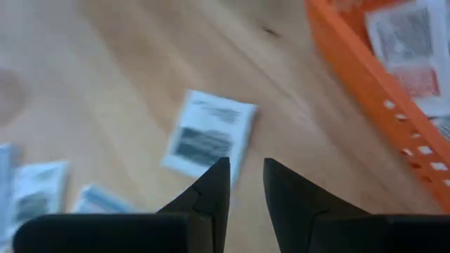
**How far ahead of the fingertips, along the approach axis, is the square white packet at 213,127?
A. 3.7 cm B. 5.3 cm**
B.

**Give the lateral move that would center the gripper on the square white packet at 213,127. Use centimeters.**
left: 1.9 cm

